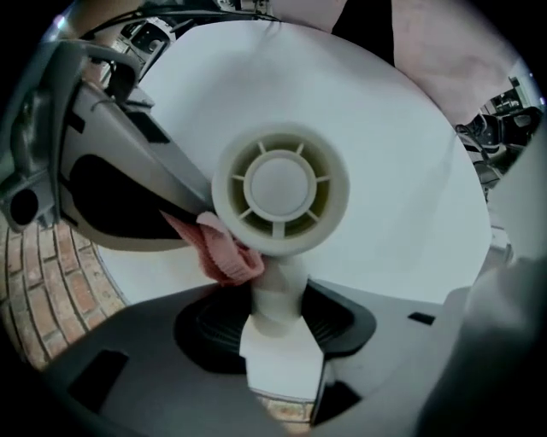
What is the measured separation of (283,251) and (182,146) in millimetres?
139

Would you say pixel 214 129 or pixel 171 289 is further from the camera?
pixel 171 289

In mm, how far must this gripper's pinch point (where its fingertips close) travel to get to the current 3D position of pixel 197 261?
89

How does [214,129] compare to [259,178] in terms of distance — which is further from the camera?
[214,129]

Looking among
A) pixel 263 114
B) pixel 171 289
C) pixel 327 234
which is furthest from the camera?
pixel 171 289

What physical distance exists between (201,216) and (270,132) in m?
0.059

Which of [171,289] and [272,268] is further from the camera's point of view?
[171,289]

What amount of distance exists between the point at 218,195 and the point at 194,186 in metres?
0.013

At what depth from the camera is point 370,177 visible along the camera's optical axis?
0.090 meters

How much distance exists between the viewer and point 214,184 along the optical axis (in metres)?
0.064

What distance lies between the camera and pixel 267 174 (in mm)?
63

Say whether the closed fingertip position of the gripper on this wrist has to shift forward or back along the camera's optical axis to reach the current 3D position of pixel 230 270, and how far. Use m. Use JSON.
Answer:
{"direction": "back", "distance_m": 0.045}

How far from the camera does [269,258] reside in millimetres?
75

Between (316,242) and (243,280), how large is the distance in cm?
5.4

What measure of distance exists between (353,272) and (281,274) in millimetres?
75

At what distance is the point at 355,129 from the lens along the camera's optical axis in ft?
0.279

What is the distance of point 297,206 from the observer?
6.3cm

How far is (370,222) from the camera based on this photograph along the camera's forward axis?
9.4 cm

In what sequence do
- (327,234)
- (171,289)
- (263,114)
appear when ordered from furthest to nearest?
(171,289), (263,114), (327,234)

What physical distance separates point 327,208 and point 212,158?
0.341 ft

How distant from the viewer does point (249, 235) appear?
0.209 feet

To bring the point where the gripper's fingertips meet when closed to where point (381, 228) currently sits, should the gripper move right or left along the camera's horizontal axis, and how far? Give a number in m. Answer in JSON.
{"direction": "right", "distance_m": 0.087}

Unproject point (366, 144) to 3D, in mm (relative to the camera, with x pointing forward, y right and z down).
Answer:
(86, 77, -61)

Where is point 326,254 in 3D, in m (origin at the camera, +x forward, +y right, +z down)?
(0.102, 0.044, 0.032)

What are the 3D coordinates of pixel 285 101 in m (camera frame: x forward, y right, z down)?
(0.089, 0.010, -0.100)

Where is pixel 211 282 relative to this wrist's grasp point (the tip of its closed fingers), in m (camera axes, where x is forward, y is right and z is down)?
(0.010, -0.074, 0.016)

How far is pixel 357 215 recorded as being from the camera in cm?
9.5
